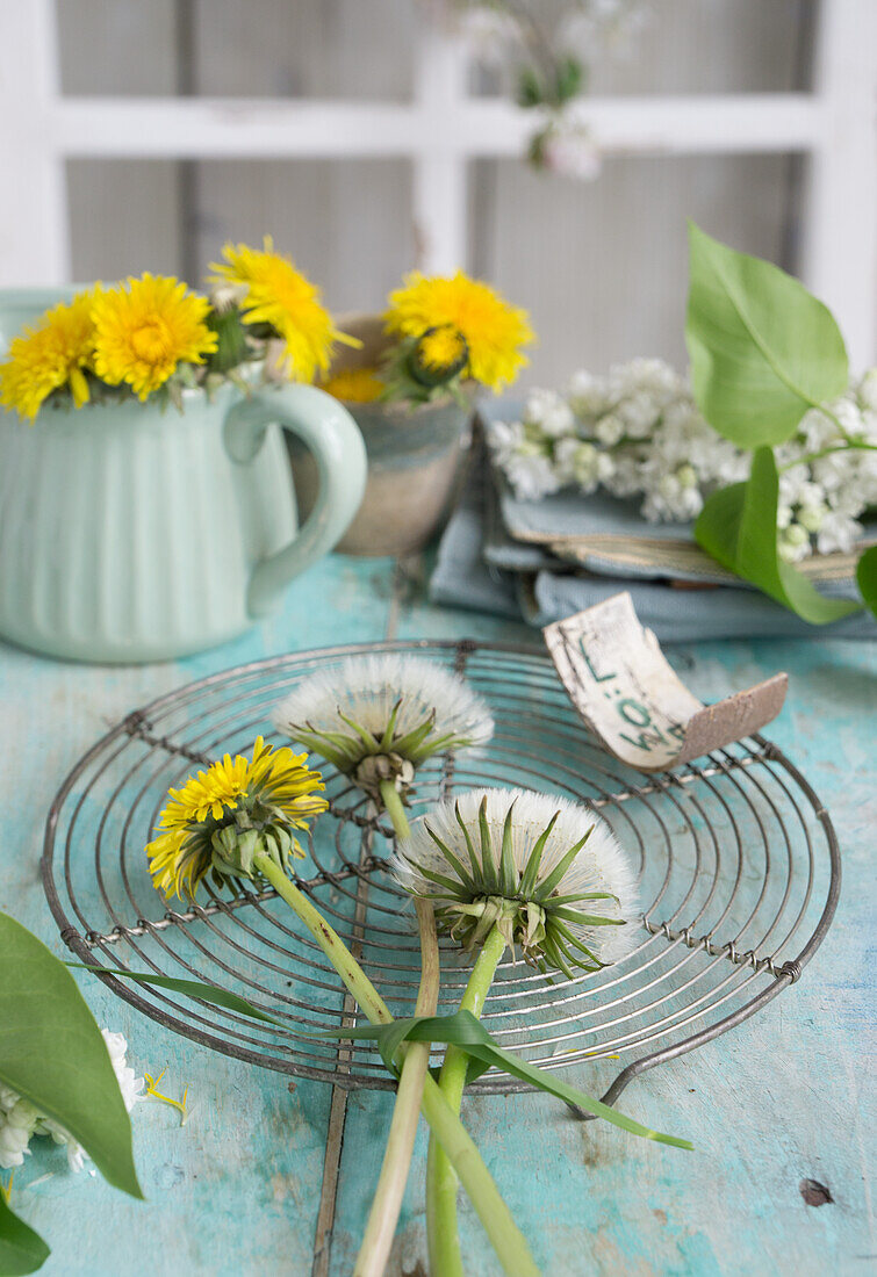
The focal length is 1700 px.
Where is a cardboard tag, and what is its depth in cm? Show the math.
Position in the image: (647, 690)
Edges: (543, 630), (739, 738)
Size in pixels = √((739 − 543)² + (738 − 630)²) = 224 px
Real size ≈ 5.4 cm
Depth = focal length × real size / size in pixels = 1700 × 5.4 / 224 = 41.0 cm
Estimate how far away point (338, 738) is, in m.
0.368
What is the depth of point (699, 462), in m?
0.482
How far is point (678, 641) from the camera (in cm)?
47.9
